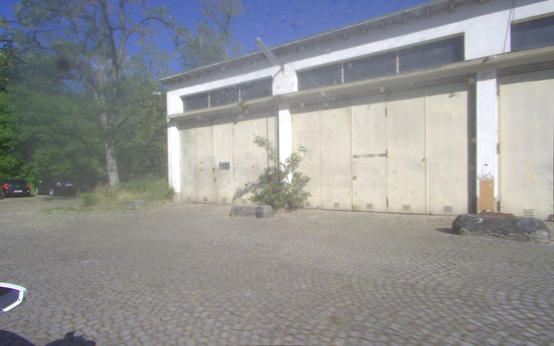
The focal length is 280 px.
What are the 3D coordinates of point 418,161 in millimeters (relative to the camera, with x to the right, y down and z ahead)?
(4106, -473, 8241)

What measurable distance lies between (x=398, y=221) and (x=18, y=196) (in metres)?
27.9

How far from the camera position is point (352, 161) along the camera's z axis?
922cm

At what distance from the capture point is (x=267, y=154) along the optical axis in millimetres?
10864

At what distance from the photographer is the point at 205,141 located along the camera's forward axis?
12503 millimetres

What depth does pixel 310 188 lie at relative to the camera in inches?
393

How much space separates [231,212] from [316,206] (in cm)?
300

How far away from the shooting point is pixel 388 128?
8.63 metres

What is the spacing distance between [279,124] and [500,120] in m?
6.49

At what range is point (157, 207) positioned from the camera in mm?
11653

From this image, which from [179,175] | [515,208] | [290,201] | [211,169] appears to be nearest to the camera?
[515,208]

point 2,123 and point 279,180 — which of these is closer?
point 279,180

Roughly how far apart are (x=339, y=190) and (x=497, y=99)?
15.6 ft

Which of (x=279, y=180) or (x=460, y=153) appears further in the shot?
(x=279, y=180)

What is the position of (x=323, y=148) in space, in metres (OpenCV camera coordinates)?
(1.57, -1.00, 9.72)

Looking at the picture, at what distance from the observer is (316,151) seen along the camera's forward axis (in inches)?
389

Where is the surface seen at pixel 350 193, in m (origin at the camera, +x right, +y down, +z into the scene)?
(2.39, 0.47, 9.24)

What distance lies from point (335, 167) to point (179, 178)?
25.2 ft

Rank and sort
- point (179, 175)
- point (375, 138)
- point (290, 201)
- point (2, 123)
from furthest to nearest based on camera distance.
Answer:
1. point (2, 123)
2. point (179, 175)
3. point (290, 201)
4. point (375, 138)

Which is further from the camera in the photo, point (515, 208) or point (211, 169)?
point (211, 169)

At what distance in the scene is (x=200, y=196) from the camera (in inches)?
501

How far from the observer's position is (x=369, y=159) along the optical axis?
8930 mm

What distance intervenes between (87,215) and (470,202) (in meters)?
12.4
